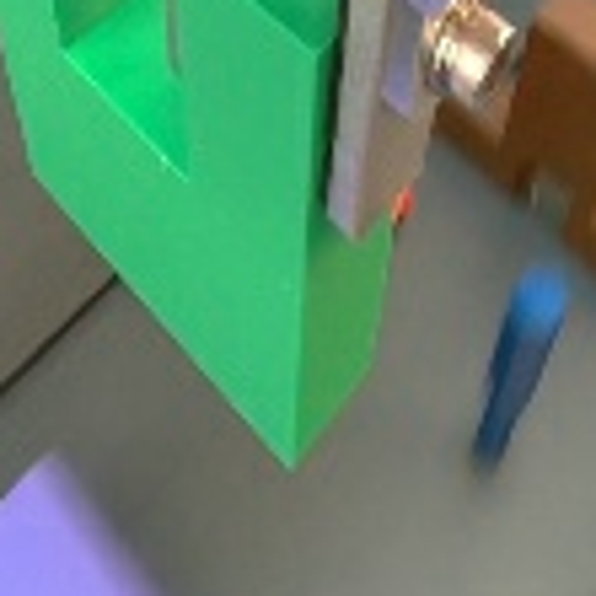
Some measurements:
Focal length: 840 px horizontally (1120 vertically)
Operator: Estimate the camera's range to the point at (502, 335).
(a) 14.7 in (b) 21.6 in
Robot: a
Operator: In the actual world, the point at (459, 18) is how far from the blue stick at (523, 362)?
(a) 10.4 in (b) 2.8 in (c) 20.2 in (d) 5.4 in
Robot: a
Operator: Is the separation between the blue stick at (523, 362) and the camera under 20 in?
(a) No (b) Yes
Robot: b
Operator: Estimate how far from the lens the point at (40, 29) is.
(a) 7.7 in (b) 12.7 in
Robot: a
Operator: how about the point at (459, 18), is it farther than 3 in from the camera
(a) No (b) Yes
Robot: b
